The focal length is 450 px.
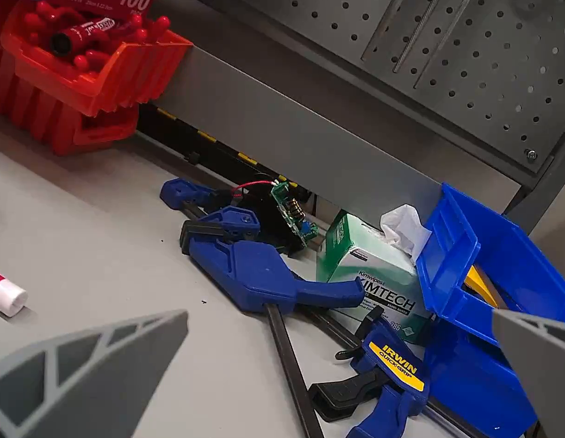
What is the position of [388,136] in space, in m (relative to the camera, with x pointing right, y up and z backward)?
(0.131, 0.105, -0.558)

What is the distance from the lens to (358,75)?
19.57 inches

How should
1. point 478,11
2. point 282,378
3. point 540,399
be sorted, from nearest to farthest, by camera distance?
point 540,399
point 282,378
point 478,11

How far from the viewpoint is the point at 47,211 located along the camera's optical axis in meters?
0.388

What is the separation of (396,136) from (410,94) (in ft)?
0.246

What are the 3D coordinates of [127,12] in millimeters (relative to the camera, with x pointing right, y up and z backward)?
(-154, 198, -427)

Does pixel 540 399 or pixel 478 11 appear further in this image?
pixel 478 11

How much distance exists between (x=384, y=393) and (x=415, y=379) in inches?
1.67

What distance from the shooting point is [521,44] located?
0.451 m

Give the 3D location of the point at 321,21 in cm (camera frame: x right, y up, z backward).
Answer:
(4.0, 22.0, -48.3)

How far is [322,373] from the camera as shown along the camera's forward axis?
36.7 centimetres

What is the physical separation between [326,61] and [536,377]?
0.463m

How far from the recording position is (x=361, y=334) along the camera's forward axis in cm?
42.1

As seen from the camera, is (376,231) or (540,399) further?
(376,231)

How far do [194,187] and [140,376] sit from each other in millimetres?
436

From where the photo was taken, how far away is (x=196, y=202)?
0.508m

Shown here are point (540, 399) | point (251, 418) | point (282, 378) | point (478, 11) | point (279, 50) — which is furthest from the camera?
point (279, 50)

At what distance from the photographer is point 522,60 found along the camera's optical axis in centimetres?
45.7

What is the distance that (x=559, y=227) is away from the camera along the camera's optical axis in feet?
2.076

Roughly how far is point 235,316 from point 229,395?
8.7 centimetres

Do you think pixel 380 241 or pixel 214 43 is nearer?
pixel 380 241

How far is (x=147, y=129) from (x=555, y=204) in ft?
2.002

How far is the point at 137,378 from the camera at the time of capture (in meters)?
0.096
